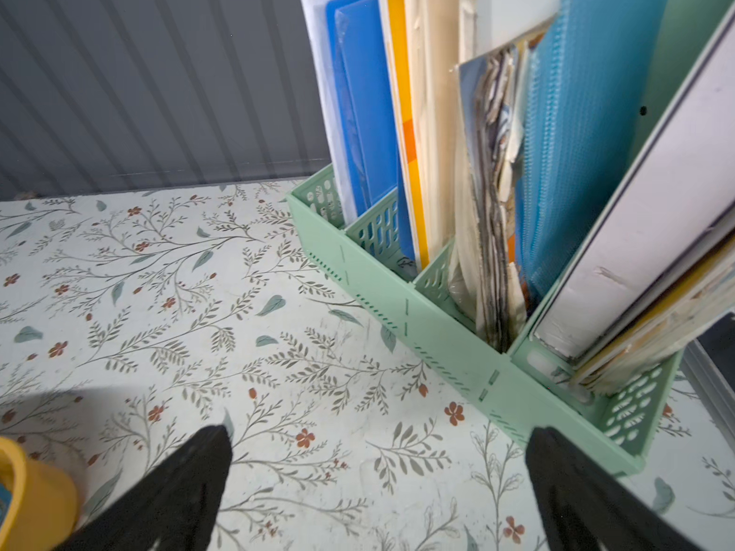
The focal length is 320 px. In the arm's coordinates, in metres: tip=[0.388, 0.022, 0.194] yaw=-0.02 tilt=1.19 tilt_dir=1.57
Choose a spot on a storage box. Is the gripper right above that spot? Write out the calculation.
Storage box: at (26, 479)
Where the gripper would land: (395, 519)
Gap right in the image ≈ -0.246 m
Gap up in the image ≈ 0.012 m
Image right, in the arm's axes = (cos(yaw), sin(yaw)) = (cos(-0.02), sin(-0.02)) = (1.000, -0.020)
Image up, in the arm's axes = (-sin(yaw), cos(yaw)) = (0.020, 1.000)
Move = gap right × image right + gap up × image up = -0.246 × (1.000, -0.020) + 0.012 × (0.020, 1.000) = (-0.246, 0.017) m
Target = tip + move = (0.388, 0.022) + (-0.246, 0.017) = (0.142, 0.039) m
Length of the move = √((-0.246)² + 0.017²) = 0.247 m
Lined up (within 0.02 m)? 0.247 ≥ 0.02, so no
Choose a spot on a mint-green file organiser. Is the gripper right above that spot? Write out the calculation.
Mint-green file organiser: at (432, 323)
Where the gripper would land: (395, 519)
Gap right in the image ≈ 0.032 m
Gap up in the image ≈ 0.110 m
Image right, in the arm's axes = (cos(yaw), sin(yaw)) = (cos(-0.02), sin(-0.02)) = (1.000, -0.020)
Image up, in the arm's axes = (-sin(yaw), cos(yaw)) = (0.020, 1.000)
Move = gap right × image right + gap up × image up = 0.032 × (1.000, -0.020) + 0.110 × (0.020, 1.000) = (0.034, 0.109) m
Target = tip + move = (0.388, 0.022) + (0.034, 0.109) = (0.422, 0.131) m
Length of the move = √(0.034² + 0.109²) = 0.114 m
Lined up (within 0.02 m)? 0.114 ≥ 0.02, so no
